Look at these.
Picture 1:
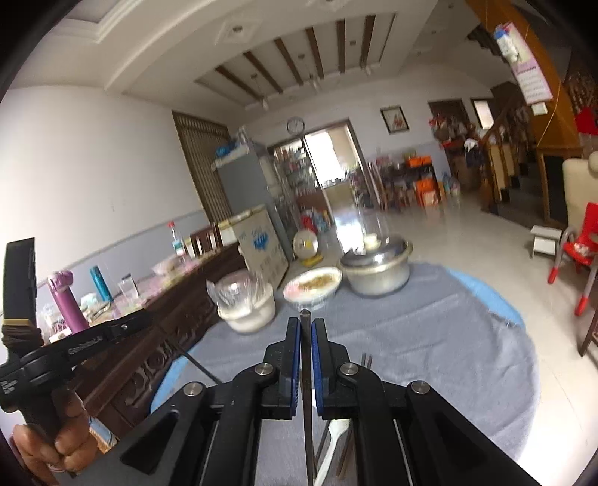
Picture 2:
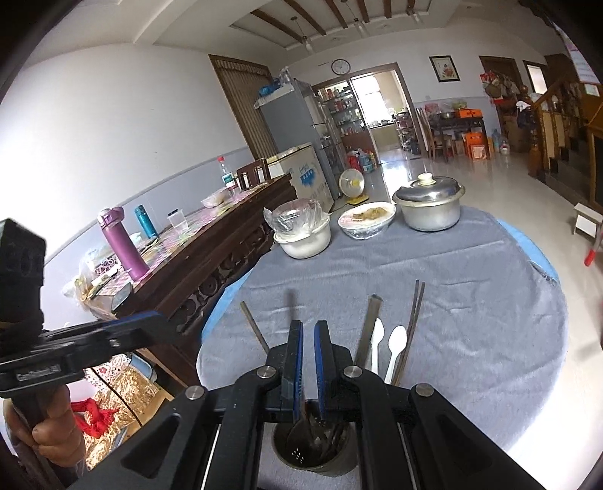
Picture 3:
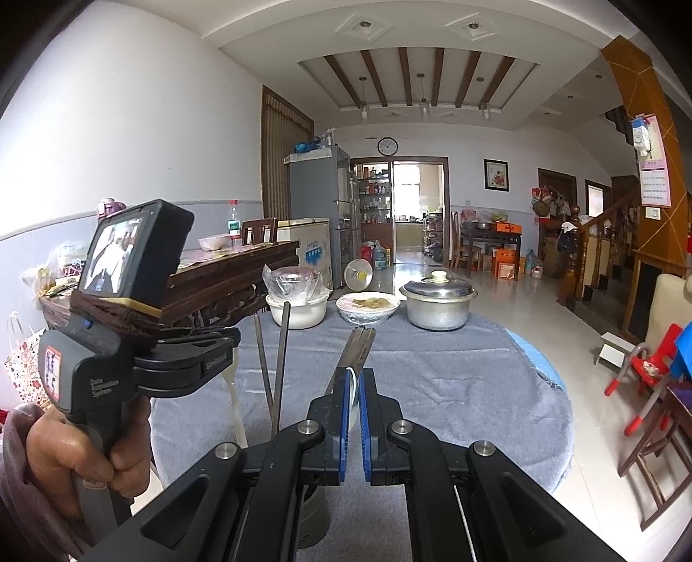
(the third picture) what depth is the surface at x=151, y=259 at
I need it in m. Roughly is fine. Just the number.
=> 0.1
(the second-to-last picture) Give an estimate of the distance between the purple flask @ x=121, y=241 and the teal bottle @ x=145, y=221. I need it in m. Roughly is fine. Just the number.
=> 0.7
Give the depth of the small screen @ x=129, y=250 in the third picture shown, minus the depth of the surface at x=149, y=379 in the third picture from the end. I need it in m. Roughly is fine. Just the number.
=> -0.4
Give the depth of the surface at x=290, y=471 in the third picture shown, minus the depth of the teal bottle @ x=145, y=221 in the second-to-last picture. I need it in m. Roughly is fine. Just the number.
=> -1.0
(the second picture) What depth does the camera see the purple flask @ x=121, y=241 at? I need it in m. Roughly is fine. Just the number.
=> 0.5
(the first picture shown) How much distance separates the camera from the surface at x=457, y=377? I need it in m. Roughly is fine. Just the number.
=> 0.3
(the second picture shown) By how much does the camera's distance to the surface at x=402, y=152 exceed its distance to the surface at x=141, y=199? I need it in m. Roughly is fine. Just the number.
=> 2.9
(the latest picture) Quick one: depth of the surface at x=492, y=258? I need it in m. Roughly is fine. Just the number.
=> 4.0
